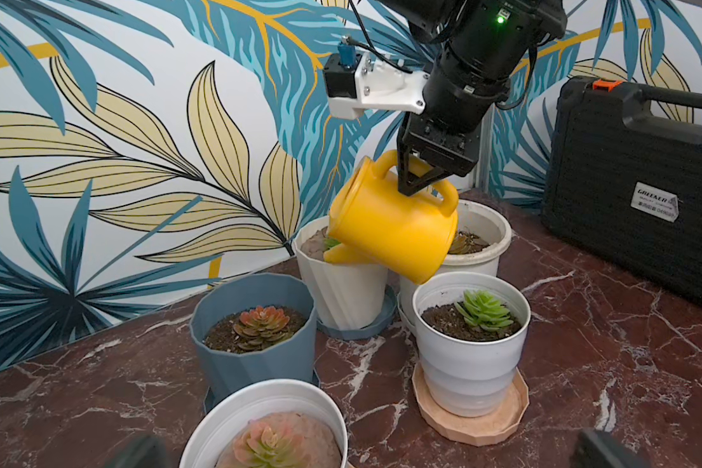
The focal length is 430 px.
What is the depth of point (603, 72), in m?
0.81
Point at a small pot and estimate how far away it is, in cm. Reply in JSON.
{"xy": [468, 369], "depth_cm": 44.3}
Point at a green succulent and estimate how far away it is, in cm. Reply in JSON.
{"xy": [269, 456], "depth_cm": 33.6}
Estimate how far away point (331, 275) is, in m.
0.56
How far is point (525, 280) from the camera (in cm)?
72.5
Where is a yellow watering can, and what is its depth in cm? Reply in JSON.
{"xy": [392, 228], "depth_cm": 44.4}
